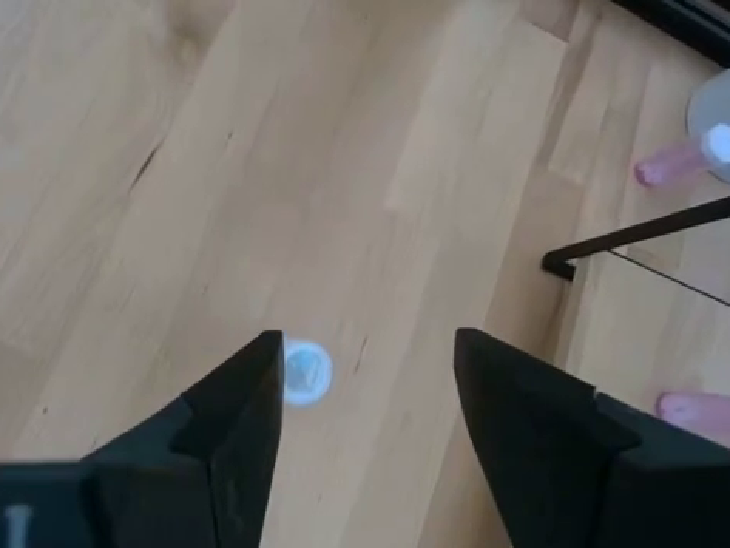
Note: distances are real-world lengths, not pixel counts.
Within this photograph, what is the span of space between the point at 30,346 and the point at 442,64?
0.33m

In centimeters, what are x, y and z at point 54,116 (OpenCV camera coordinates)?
(-18.3, -9.3, 27.7)

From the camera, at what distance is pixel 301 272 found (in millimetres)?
311

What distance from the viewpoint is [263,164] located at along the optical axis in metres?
0.31

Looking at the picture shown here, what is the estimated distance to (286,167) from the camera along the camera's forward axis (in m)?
0.32

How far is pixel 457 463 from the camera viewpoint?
0.33 meters

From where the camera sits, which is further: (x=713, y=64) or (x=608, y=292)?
(x=713, y=64)

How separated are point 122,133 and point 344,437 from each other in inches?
8.98

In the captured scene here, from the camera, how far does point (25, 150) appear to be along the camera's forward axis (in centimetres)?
26.9

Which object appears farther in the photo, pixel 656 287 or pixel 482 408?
pixel 656 287

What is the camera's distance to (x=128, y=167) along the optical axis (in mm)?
286

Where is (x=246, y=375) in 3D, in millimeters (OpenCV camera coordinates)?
(-19, 17, 80)

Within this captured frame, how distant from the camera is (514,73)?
38.6cm

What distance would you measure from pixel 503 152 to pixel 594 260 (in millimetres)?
102

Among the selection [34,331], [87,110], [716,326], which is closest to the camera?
[34,331]

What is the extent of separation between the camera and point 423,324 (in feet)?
1.09

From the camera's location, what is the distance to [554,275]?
1.214 feet

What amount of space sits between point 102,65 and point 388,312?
23.5cm

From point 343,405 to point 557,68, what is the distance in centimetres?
30.5

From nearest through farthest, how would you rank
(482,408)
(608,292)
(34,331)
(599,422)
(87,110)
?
(599,422) → (482,408) → (34,331) → (87,110) → (608,292)

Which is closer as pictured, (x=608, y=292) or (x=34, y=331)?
(x=34, y=331)

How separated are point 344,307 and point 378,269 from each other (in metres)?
0.03

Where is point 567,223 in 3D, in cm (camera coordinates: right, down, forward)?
(14.8, -3.8, 38.0)
